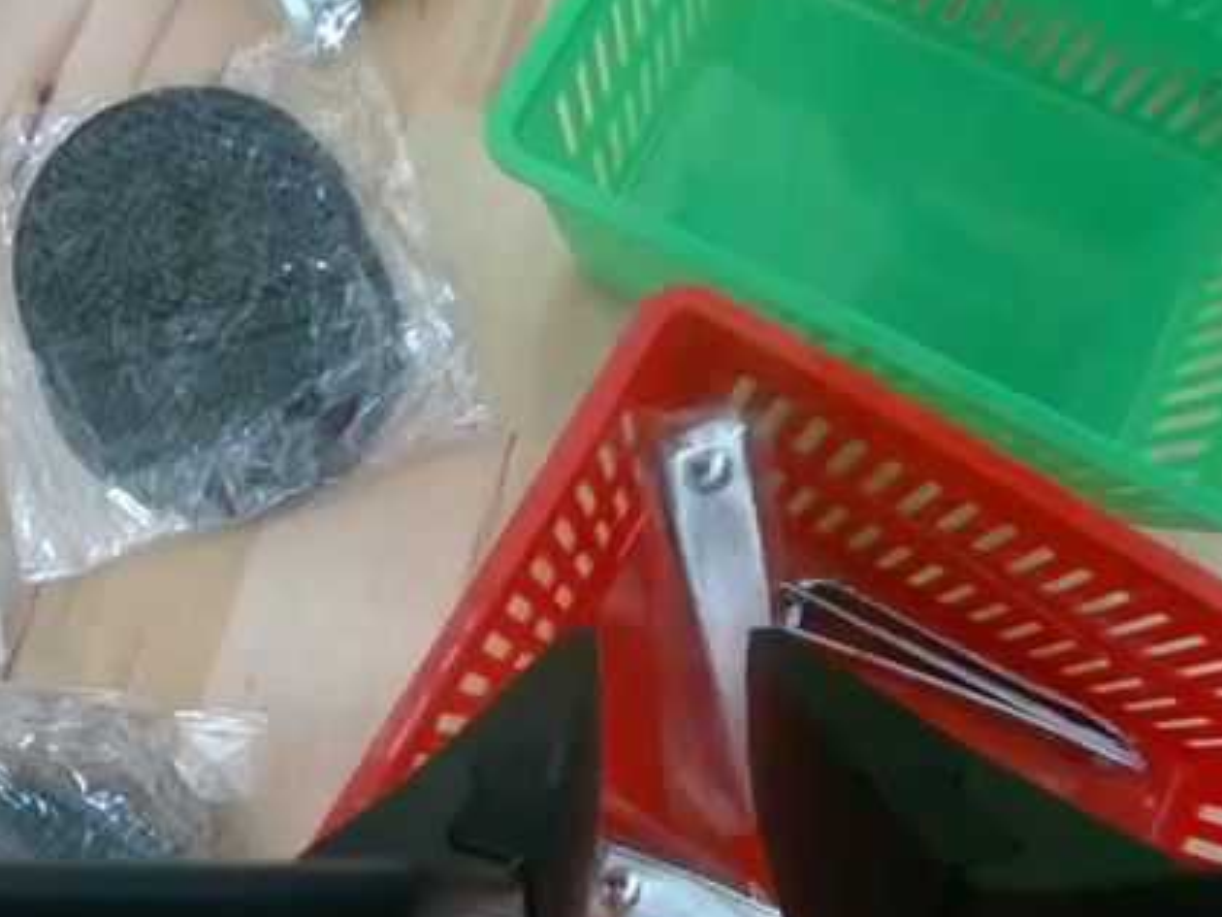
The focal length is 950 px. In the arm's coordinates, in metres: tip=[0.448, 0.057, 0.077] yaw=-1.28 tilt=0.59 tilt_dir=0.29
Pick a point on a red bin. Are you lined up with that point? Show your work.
Red bin: pixel (1060, 673)
Where the gripper would land: (651, 700)
Error right in the picture ≈ 0.079 m
Error up in the picture ≈ 0.003 m
Picture right, in the arm's axes = (cos(yaw), sin(yaw)) = (cos(-1.28), sin(-1.28)) = (0.287, -0.958)
Picture up, in the arm's axes = (-sin(yaw), cos(yaw)) = (0.958, 0.287)
Move = error right * picture right + error up * picture up = 0.079 * (0.287, -0.958) + 0.003 * (0.958, 0.287) = (0.026, -0.075) m
Goal = tip + move = (0.448, 0.057) + (0.026, -0.075) = (0.474, -0.018) m
Length of the move = sqrt(0.026^2 + (-0.075)^2) = 0.079 m
Lined up (within 0.02 m)? 0.079 >= 0.02, so no
